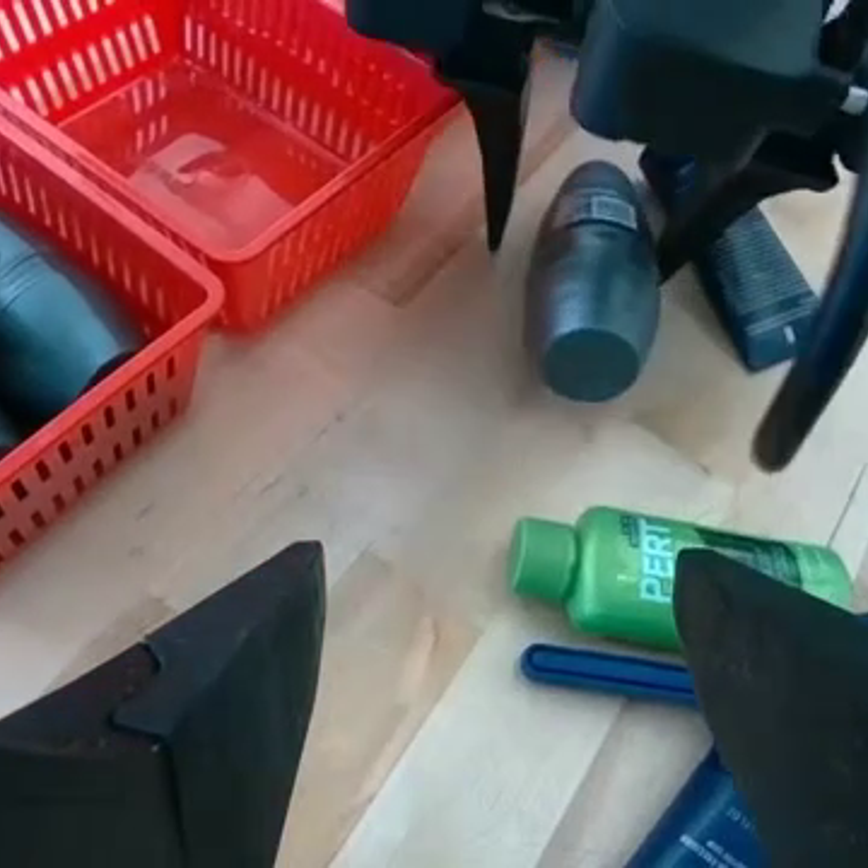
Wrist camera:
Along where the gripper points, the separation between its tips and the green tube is 9.7 cm.
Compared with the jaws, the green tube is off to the right.
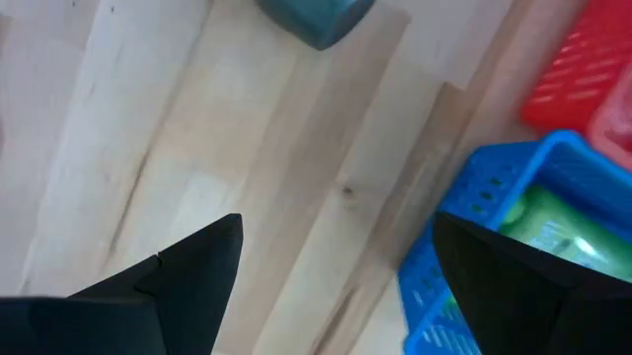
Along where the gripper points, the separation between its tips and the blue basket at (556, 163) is 4.1 cm.
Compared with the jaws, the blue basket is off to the right.
